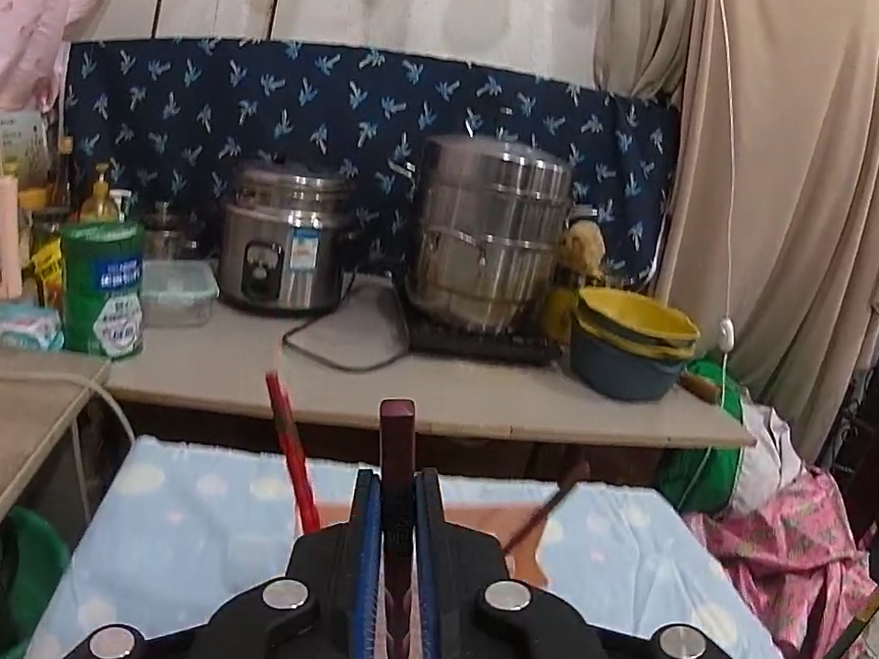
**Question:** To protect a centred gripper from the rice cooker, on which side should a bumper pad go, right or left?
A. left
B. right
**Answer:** A.

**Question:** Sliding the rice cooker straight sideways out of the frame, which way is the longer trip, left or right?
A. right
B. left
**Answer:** A.

